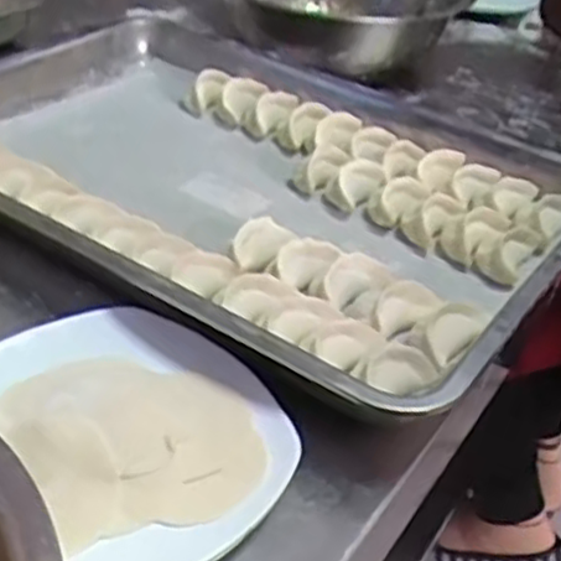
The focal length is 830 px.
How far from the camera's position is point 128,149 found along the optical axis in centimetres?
70.6

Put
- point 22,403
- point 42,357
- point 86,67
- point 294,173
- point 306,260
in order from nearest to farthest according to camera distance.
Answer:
point 22,403 → point 42,357 → point 306,260 → point 294,173 → point 86,67

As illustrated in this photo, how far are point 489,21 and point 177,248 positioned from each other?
2.072 feet

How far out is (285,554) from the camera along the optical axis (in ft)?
1.300

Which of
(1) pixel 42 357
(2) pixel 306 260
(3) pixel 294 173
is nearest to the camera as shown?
(1) pixel 42 357

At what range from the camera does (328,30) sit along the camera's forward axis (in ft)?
2.636

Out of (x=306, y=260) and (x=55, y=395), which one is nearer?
(x=55, y=395)

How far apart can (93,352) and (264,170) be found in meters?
0.276

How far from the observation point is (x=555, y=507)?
1.172 metres

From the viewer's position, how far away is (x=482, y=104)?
86.3cm

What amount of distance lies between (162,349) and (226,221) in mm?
169

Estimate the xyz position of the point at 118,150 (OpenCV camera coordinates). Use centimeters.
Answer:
(-13.7, -11.0, 70.2)

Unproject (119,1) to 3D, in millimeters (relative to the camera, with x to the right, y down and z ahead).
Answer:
(-203, -350, 1050)

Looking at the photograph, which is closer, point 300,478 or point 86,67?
point 300,478

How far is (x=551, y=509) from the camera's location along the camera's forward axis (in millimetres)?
1174

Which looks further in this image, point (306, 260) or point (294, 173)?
point (294, 173)

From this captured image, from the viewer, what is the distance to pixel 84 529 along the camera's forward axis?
1.241ft

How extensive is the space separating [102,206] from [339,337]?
0.660ft

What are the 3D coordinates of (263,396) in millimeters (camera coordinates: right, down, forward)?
(-10, 64, 453)

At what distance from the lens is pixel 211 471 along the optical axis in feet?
1.345

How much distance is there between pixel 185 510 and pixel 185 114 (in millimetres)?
463

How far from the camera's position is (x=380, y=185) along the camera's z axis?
2.181 feet

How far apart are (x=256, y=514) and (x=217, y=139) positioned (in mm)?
426
